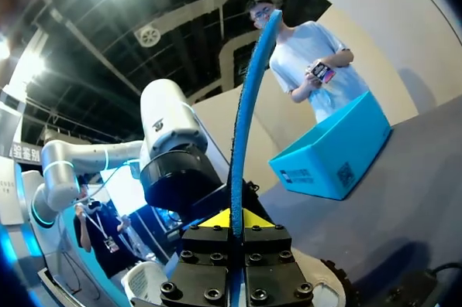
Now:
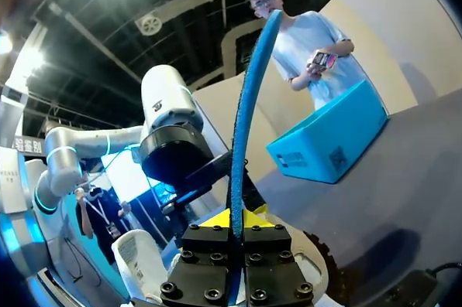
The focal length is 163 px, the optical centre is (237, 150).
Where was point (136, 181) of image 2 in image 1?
[135, 195]
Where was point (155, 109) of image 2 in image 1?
[156, 129]
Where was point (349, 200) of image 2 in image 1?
[358, 217]
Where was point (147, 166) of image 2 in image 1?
[150, 196]
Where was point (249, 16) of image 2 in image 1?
[247, 28]
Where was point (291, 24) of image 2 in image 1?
[291, 34]
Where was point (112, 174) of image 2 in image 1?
[111, 188]
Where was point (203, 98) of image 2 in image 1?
[202, 111]
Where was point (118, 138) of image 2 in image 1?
[116, 153]
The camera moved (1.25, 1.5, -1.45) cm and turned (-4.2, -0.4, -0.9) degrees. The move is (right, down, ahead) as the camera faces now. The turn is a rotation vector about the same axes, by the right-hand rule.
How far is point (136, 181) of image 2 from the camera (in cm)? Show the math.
Same point in image 1: (135, 195)
Lens distortion: too large to triangulate
Depth by eye ≈ 158.4 cm
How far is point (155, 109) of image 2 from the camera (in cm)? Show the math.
Same point in image 1: (156, 129)
Lens distortion: too large to triangulate
Depth by eye ≈ 22.7 cm
